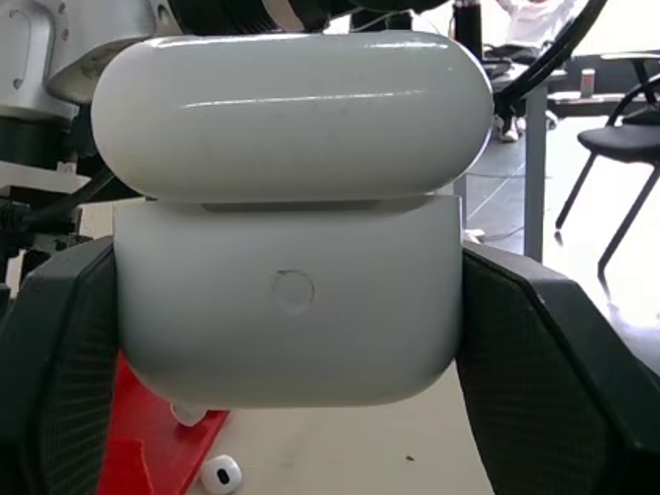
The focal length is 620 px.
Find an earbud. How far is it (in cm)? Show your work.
Pixel: (220, 475)
Endpoints: (202, 482), (239, 469)
Apparent size = sqrt((239 - 202)**2 + (482 - 469)**2) = 39 px
Real size ~ 1.9 cm
Distance from the camera = focal length * real size / apparent size = 620 * 1.9 / 39 = 30.2 cm
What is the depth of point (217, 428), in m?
0.338
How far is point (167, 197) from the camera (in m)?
0.086
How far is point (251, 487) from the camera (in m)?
0.303
